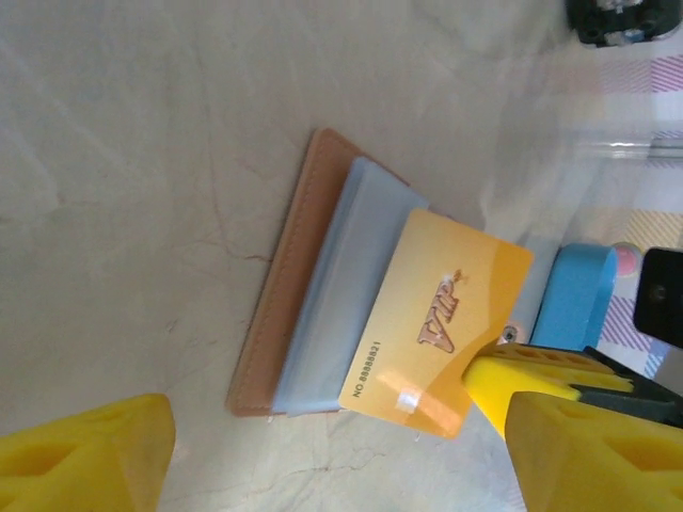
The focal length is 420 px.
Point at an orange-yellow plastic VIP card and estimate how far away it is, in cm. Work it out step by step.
Location: (454, 280)
Edge pixels: (398, 422), (473, 230)
Size in the image = √((473 − 398)² + (422 − 230)²) = 206 px
Physical size ≈ 8.5 cm
Depth = focal length × physical size ÷ size in the image = 420 × 8.5 ÷ 206 = 17.3 cm
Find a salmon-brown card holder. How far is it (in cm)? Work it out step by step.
Location: (331, 155)
Edge pixels: (236, 415), (344, 139)
Size in the image = √((344 − 236)² + (415 − 139)²) = 296 px
Physical size ≈ 10.6 cm
Depth = focal length × physical size ÷ size in the image = 420 × 10.6 ÷ 296 = 15.0 cm
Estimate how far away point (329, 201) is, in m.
0.155
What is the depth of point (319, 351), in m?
0.154
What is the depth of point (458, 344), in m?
0.169
